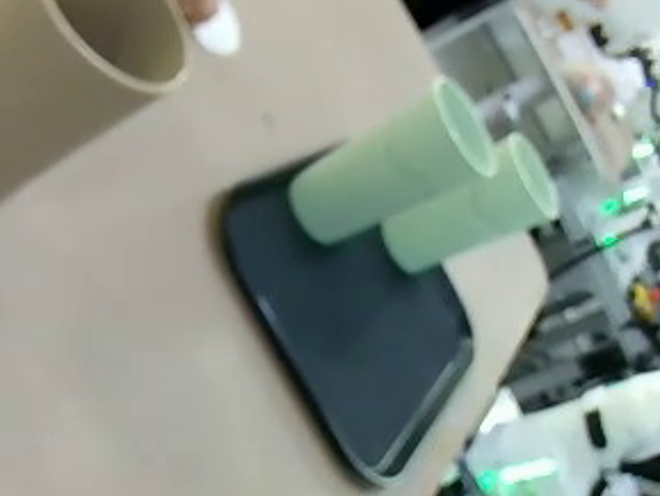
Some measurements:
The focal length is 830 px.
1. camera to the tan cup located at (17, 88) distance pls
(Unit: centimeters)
32.3
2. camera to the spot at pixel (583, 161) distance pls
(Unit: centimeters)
279.9
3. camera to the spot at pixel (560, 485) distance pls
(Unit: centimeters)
110.4
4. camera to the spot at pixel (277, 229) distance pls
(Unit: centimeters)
67.4
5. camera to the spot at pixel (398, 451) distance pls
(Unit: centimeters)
67.2
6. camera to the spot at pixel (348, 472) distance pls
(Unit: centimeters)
60.7
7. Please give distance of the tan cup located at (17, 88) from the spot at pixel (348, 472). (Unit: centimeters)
39.3
